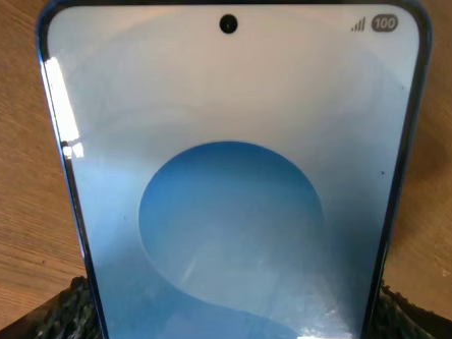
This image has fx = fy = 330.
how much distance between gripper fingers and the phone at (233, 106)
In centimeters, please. roughly 6 centimeters
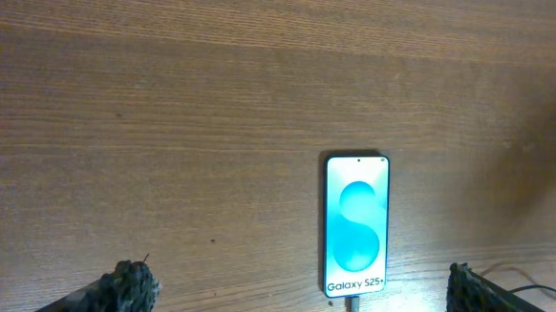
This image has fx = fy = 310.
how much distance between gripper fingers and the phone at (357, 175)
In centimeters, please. roughly 25 centimeters
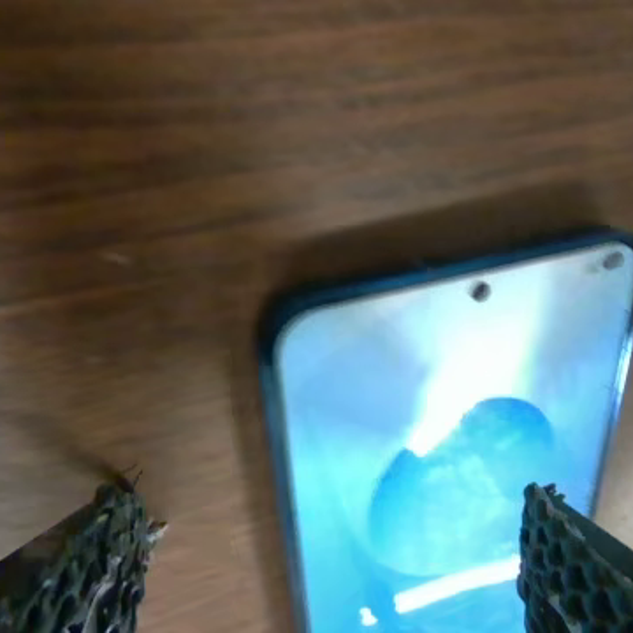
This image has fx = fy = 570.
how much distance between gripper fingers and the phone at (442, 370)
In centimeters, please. roughly 3 centimeters
